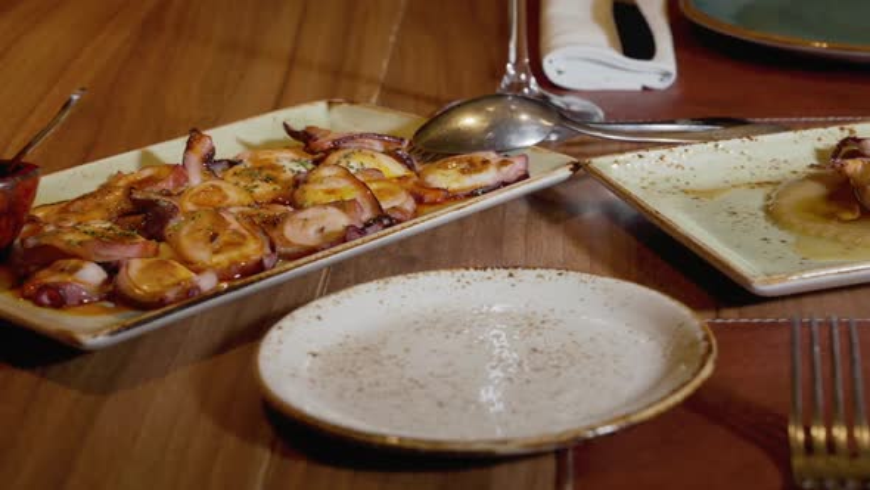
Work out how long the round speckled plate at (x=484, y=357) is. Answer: 6.7 in.
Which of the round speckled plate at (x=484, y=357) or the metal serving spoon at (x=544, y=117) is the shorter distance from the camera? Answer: The round speckled plate.
